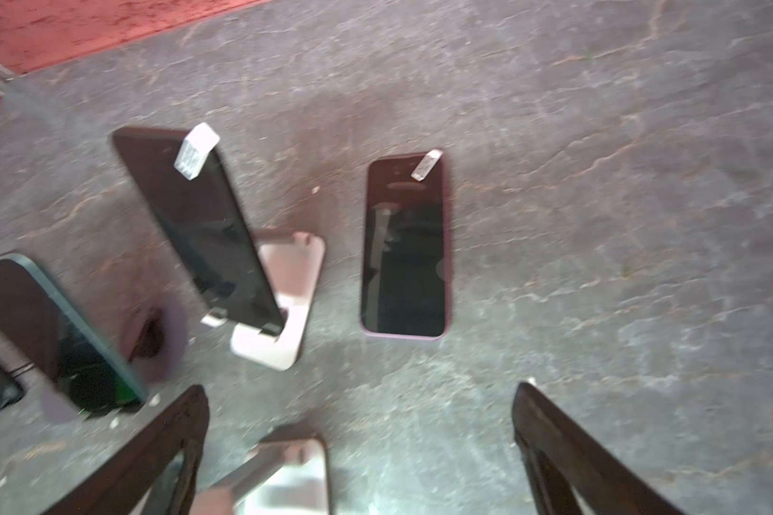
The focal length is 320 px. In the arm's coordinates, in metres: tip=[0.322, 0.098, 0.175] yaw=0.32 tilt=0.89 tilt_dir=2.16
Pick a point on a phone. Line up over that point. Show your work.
Phone: at (406, 255)
Going straight down, the gripper lands at: (425, 382)
Error right in the picture ≈ -0.009 m
Error up in the picture ≈ 0.090 m
Picture right, in the arm's axes = (cos(yaw), sin(yaw)) = (cos(0.32), sin(0.32)) = (0.949, 0.315)
Picture up, in the arm's axes = (-sin(yaw), cos(yaw)) = (-0.315, 0.949)
Move = error right · picture right + error up · picture up = -0.009 · (0.949, 0.315) + 0.090 · (-0.315, 0.949) = (-0.037, 0.083) m
Goal = tip + move = (0.322, 0.098) + (-0.037, 0.083) = (0.285, 0.181) m
Length of the move = √((-0.037)² + 0.083²) = 0.091 m
Lined up already (within 0.02 m)? 0.091 ≥ 0.02, so no
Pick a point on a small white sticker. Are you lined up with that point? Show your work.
Small white sticker: at (201, 140)
Going straight down, the gripper lands at: (425, 382)
Error right in the picture ≈ -0.073 m
Error up in the picture ≈ 0.099 m
Picture right, in the arm's axes = (cos(yaw), sin(yaw)) = (cos(0.32), sin(0.32)) = (0.949, 0.315)
Picture up, in the arm's axes = (-sin(yaw), cos(yaw)) = (-0.315, 0.949)
Move = error right · picture right + error up · picture up = -0.073 · (0.949, 0.315) + 0.099 · (-0.315, 0.949) = (-0.100, 0.071) m
Goal = tip + move = (0.322, 0.098) + (-0.100, 0.071) = (0.222, 0.169) m
Length of the move = √((-0.100)² + 0.071²) = 0.123 m
Lined up (within 0.02 m)? 0.123 ≥ 0.02, so no
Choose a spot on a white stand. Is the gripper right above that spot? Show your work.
White stand: at (292, 253)
Going straight down, the gripper lands at: (425, 382)
Error right in the picture ≈ -0.116 m
Error up in the picture ≈ 0.102 m
Picture right, in the arm's axes = (cos(yaw), sin(yaw)) = (cos(0.32), sin(0.32)) = (0.949, 0.315)
Picture up, in the arm's axes = (-sin(yaw), cos(yaw)) = (-0.315, 0.949)
Move = error right · picture right + error up · picture up = -0.116 · (0.949, 0.315) + 0.102 · (-0.315, 0.949) = (-0.142, 0.060) m
Goal = tip + move = (0.322, 0.098) + (-0.142, 0.060) = (0.180, 0.158) m
Length of the move = √((-0.142)² + 0.060²) = 0.154 m
Lined up (within 0.02 m)? 0.154 ≥ 0.02, so no
